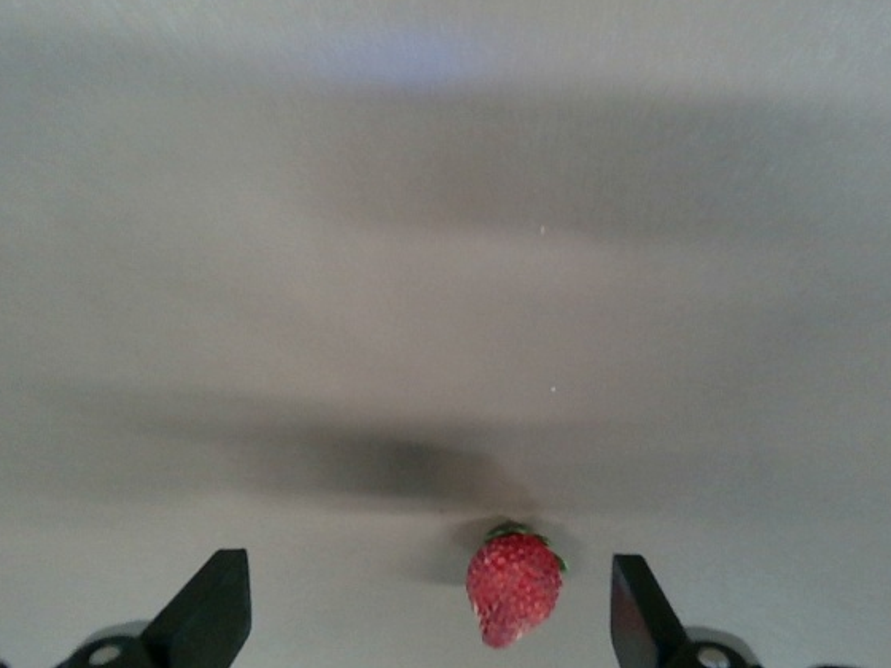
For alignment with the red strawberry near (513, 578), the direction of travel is right.
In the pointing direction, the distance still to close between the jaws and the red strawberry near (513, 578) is 2.4 centimeters.
